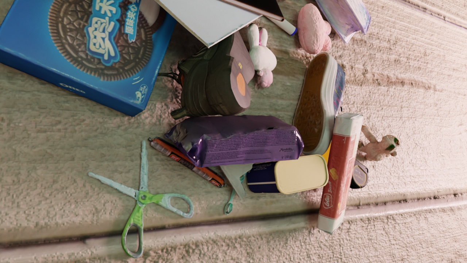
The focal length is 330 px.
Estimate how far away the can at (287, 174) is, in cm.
59.3
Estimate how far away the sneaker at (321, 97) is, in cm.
68.1
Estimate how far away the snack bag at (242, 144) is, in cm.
52.5
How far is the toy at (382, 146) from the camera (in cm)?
74.1
